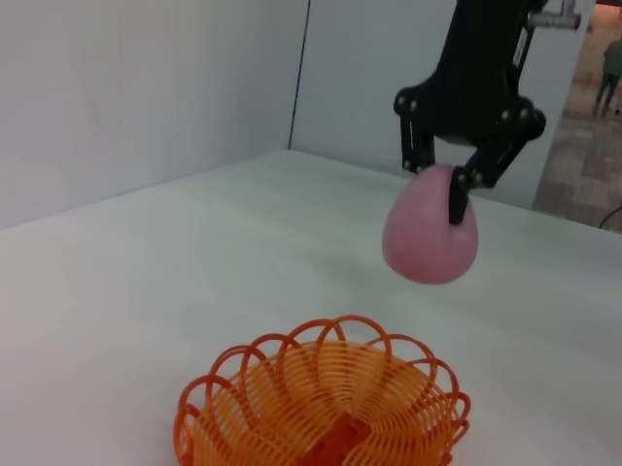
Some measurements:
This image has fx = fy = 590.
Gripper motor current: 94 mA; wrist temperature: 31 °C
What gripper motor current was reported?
94 mA
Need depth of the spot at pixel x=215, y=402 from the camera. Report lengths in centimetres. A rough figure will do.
About 29 cm
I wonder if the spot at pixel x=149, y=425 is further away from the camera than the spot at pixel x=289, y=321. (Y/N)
N
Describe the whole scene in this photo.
A black gripper holds a smooth, rounded pink object above a white surface. Below it is an orange basket with a looped rim and a red-orange object inside. Pale panels stand behind the surface, and part of a person can be seen in the background at the top right.
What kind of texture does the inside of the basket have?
It has a woven texture made of thin strands.
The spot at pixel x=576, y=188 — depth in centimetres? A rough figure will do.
About 276 cm
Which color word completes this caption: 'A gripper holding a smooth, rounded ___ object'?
Pink
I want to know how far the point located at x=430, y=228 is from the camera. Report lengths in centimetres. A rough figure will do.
About 34 cm
